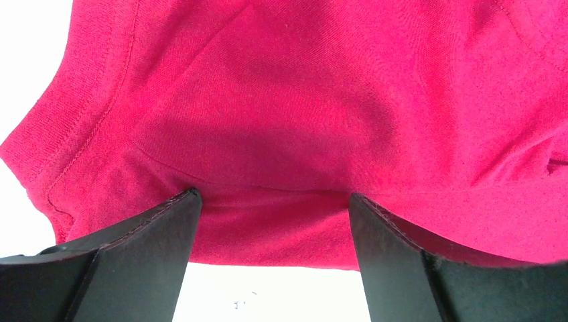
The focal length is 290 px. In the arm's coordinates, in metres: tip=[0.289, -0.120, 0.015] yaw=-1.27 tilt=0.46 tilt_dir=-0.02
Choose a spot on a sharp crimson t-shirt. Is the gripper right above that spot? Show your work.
Sharp crimson t-shirt: pixel (301, 80)
Going straight down, the gripper lands at: (272, 195)
Error right in the picture ~ 0.014 m
Error up in the picture ~ 0.058 m
Picture right, in the arm's axes = (cos(yaw), sin(yaw)) = (cos(-1.27), sin(-1.27)) = (0.296, -0.955)
Picture up, in the arm's axes = (-sin(yaw), cos(yaw)) = (0.955, 0.296)
Move = error right * picture right + error up * picture up = 0.014 * (0.296, -0.955) + 0.058 * (0.955, 0.296) = (0.060, 0.004) m
New position = tip + move = (0.289, -0.120) + (0.060, 0.004) = (0.349, -0.116) m
Distance to move = sqrt(0.060**2 + 0.004**2) = 0.060 m
Lined up (within 0.02 m)? 0.060 >= 0.02, so no
